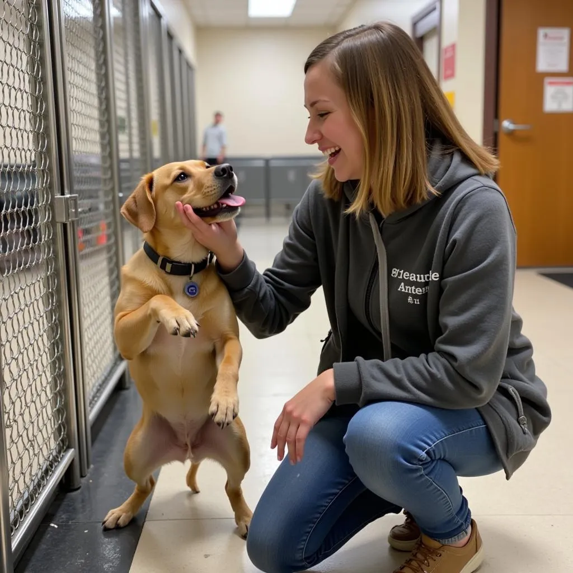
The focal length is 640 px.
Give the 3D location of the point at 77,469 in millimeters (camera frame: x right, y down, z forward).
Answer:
(-613, 538, 1891)

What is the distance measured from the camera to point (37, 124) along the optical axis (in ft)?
5.70

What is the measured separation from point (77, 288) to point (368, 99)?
42.6 inches

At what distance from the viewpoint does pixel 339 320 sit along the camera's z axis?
1.53 metres

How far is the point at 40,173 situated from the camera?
1744mm

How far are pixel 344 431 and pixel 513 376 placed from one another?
1.28 ft

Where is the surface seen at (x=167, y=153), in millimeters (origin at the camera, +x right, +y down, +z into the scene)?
(-1028, -1154, 5570)

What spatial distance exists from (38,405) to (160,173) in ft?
4.14

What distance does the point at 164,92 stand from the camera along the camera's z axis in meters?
5.43

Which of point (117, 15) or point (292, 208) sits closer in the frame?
point (117, 15)

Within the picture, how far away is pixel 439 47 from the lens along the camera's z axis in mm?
5770

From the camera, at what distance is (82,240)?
3.20 metres

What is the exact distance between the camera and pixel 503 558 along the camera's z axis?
1.51m

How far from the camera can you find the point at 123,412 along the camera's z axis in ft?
8.24

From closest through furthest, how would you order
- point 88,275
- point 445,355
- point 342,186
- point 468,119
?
1. point 445,355
2. point 342,186
3. point 88,275
4. point 468,119

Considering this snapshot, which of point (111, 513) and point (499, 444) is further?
point (111, 513)

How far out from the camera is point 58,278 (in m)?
1.85

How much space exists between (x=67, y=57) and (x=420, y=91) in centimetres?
125

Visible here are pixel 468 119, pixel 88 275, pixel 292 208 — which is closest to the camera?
pixel 88 275

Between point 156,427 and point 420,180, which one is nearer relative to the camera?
point 420,180

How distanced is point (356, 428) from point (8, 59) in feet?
6.33

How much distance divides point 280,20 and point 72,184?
11036mm

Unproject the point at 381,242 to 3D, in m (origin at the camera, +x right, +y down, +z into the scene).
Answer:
(0.21, -0.10, 1.40)
